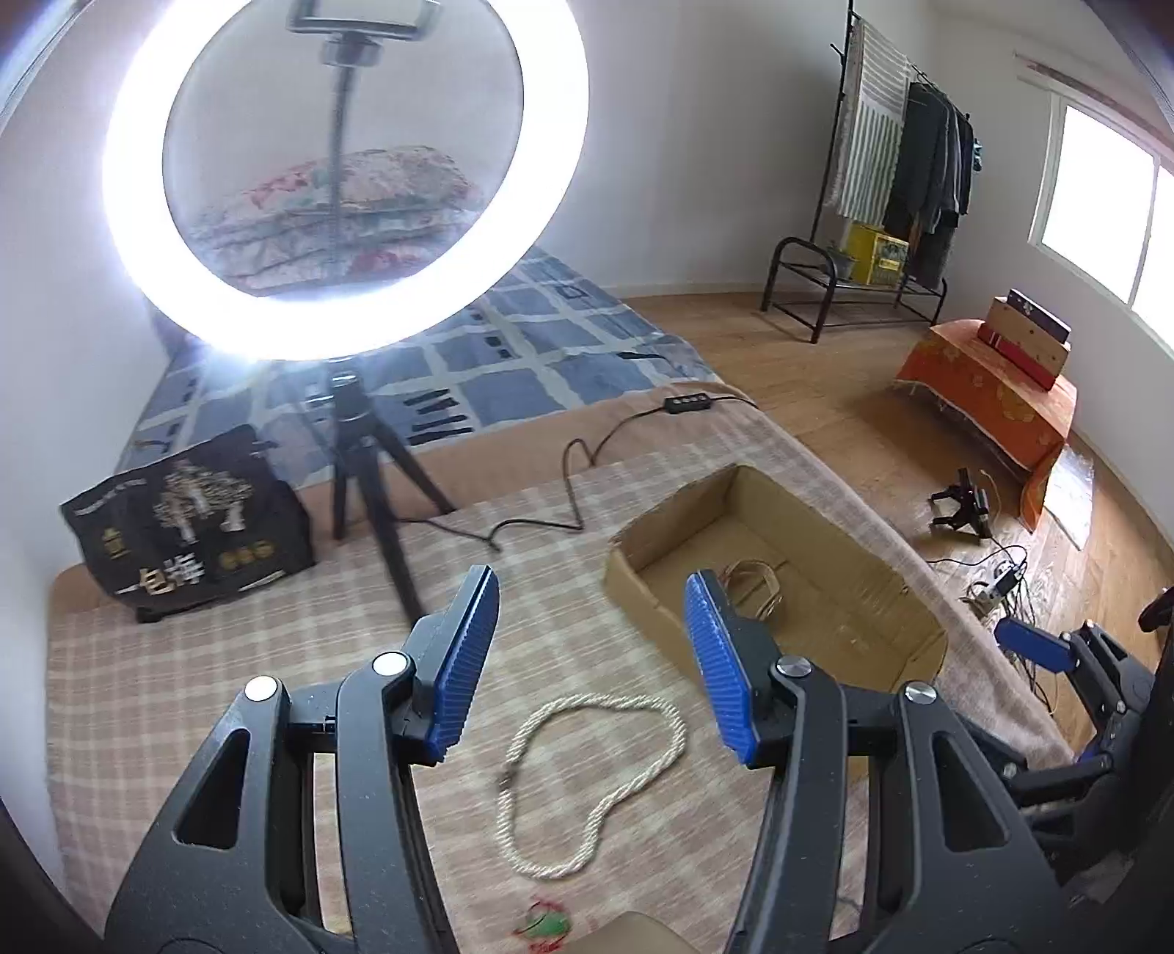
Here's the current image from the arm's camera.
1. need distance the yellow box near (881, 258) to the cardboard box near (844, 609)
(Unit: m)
2.008
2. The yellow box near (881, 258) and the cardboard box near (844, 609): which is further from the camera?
yellow box
